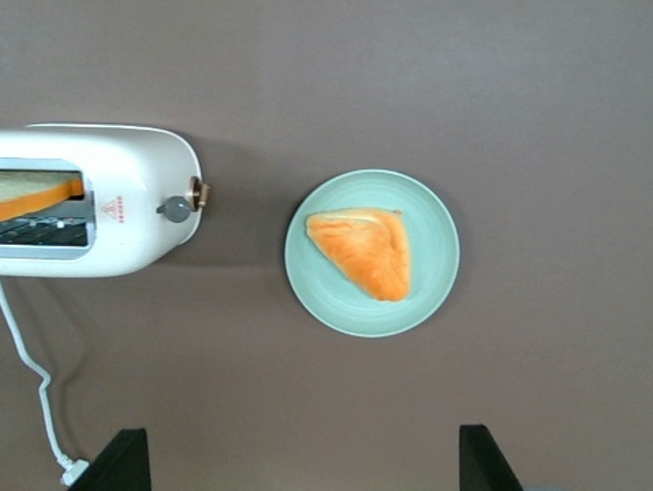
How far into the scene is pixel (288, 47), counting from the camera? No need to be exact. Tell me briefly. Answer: The distance between the lens and pixel (288, 47) is 57 centimeters.
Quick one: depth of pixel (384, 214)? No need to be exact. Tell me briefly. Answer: Along the camera's viewing axis, pixel (384, 214) is 59 centimeters out.
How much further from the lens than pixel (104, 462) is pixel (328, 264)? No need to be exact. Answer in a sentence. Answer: Along the optical axis, pixel (328, 264) is offset behind pixel (104, 462) by 50 centimeters.
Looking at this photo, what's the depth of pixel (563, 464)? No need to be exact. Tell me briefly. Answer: Judging by eye, pixel (563, 464) is 68 centimeters from the camera.
